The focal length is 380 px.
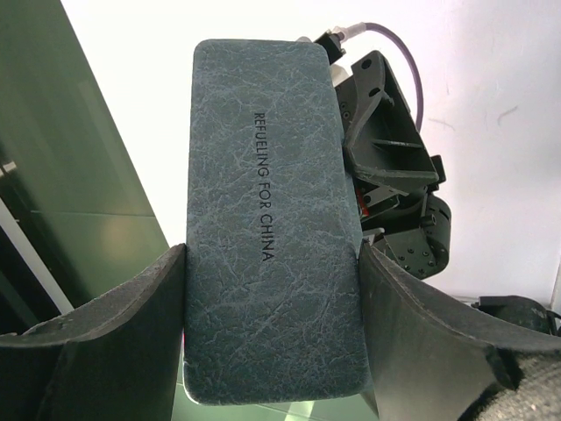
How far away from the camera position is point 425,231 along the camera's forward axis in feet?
1.123

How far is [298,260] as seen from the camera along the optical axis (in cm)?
13.4

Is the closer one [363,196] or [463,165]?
[363,196]

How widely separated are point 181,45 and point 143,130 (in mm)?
243

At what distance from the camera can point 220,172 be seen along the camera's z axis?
145 mm

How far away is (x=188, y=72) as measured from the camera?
2.457ft

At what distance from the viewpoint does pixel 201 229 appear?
0.443 feet

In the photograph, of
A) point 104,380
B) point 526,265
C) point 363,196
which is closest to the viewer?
point 104,380

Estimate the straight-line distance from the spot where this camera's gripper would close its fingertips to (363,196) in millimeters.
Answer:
133

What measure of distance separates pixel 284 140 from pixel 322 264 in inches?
2.08

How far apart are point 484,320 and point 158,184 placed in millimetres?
956

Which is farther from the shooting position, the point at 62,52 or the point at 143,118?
the point at 62,52

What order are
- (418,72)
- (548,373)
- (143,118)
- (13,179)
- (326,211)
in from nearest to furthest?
(548,373), (326,211), (418,72), (143,118), (13,179)

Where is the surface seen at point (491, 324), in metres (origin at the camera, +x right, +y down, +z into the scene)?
(0.043, 0.023, 0.077)

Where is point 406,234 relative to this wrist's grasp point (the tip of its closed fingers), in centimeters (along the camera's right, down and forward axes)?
(11.5, 0.5, 19.2)

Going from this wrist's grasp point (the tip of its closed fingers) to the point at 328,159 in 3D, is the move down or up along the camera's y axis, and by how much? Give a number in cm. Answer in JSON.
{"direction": "up", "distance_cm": 3.8}

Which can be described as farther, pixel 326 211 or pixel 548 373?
pixel 326 211

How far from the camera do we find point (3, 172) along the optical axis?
1.580 m

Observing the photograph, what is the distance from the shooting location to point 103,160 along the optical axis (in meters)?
1.346

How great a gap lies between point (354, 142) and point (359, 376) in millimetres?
113

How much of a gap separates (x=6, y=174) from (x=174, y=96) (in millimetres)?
1228

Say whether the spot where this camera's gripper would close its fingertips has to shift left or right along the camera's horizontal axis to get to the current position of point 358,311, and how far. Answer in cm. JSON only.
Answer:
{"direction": "right", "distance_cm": 2.8}

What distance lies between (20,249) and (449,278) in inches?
65.35

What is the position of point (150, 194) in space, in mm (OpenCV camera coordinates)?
(-343, -42, 994)

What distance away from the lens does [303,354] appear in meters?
0.124

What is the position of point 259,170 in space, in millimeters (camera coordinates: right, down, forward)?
(-8, -15, 147)

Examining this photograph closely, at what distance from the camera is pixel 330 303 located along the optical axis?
0.130 meters
